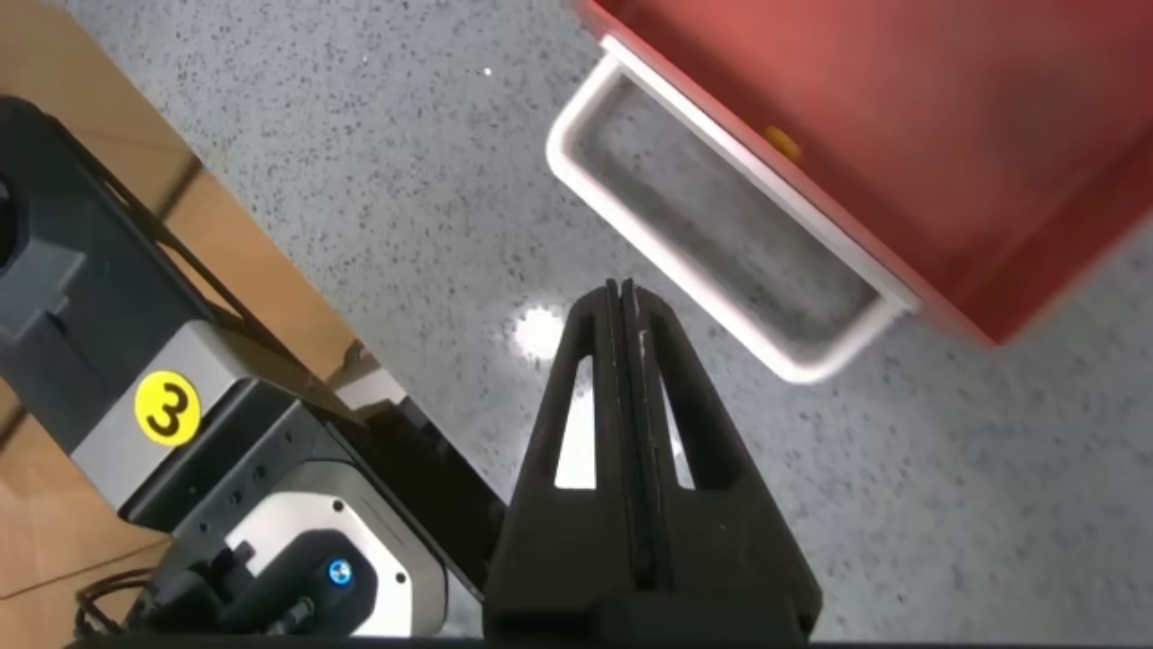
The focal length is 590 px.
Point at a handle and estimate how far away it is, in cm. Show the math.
Position in the image: (811, 368)
Edge pixels: (573, 96), (862, 348)
Size in pixels = √((862 - 573)² + (348 - 96)²) = 383 px
Real size ≈ 15.0 cm
Distance = focal length × real size / size in pixels = 590 × 15.0 / 383 = 23.1 cm
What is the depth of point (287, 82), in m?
0.308
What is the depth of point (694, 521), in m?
0.073
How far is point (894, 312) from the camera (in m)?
0.216
